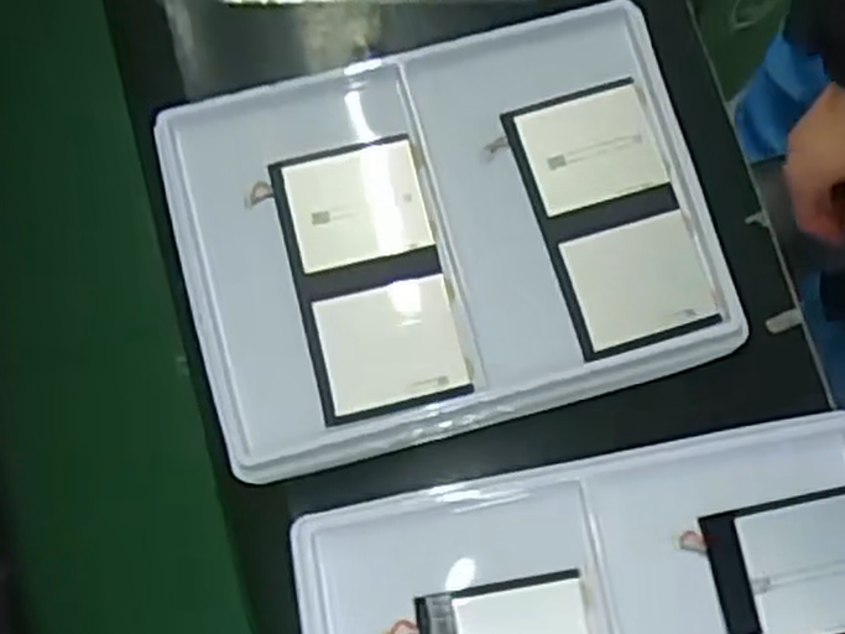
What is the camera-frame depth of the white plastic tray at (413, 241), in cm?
61.1
